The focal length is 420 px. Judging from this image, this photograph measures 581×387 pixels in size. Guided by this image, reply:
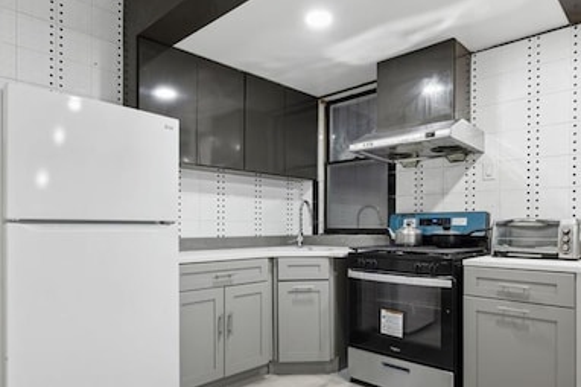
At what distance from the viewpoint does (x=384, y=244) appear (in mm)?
3515

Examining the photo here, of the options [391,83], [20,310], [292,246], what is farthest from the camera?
[292,246]

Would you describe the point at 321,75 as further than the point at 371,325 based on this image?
Yes

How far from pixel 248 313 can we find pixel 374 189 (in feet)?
5.28

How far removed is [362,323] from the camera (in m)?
2.79

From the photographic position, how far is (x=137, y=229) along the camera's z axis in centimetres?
202

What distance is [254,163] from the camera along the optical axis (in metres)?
3.45

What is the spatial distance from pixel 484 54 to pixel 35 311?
3075 millimetres

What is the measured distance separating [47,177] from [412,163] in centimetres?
252

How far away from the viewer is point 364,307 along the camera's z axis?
2794mm

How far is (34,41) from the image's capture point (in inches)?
99.9

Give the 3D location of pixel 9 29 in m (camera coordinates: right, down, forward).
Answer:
(-1.56, -0.90, 2.45)

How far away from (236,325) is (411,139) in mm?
1667

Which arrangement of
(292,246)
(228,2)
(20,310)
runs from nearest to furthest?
(20,310)
(228,2)
(292,246)

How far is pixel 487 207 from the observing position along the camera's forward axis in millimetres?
2866

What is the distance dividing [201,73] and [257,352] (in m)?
2.02

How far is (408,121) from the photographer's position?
119 inches

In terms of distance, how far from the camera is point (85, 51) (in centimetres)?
275

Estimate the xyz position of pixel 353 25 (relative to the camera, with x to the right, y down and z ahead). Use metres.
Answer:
(0.41, -1.06, 2.70)

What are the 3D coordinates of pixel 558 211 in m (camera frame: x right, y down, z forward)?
(1.66, 0.11, 2.54)

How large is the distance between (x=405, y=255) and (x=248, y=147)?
1.55 m

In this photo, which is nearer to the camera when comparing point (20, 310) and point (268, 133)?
point (20, 310)

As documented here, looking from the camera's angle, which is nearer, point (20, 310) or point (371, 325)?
point (20, 310)
